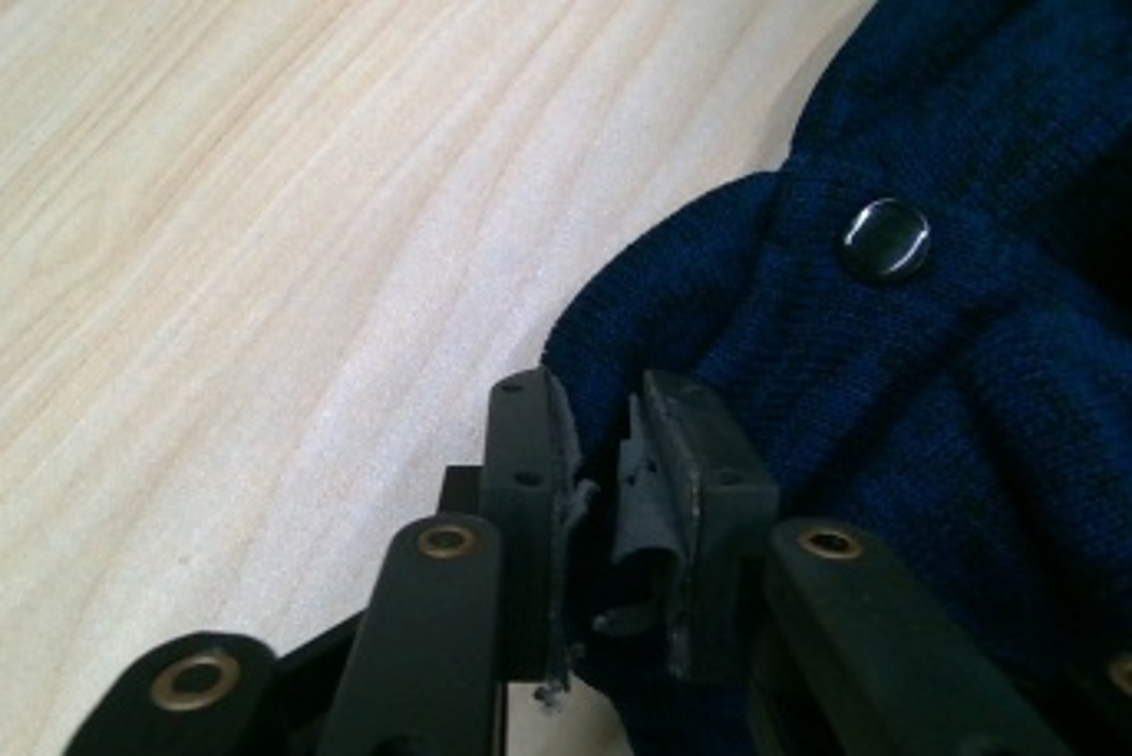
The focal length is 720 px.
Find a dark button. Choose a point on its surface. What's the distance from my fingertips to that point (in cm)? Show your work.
Where the fingertips would meet: pixel (599, 444), depth: about 11.4 cm
Dark button: pixel (882, 242), depth: about 9.2 cm
Ahead = object depth - fingertip depth = 9.2 - 11.4 = -2.2 cm
Right of the fingertips: about 3.5 cm
Down from the fingertips: about -2.7 cm
Straight-line distance = sqrt(ahead^2 + right^2 + down^2) = sqrt((-2.2)^2 + 3.5^2 + (-2.7)^2) = 4.9 cm
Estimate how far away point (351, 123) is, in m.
0.146
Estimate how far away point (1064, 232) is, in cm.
9.2
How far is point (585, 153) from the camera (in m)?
0.139
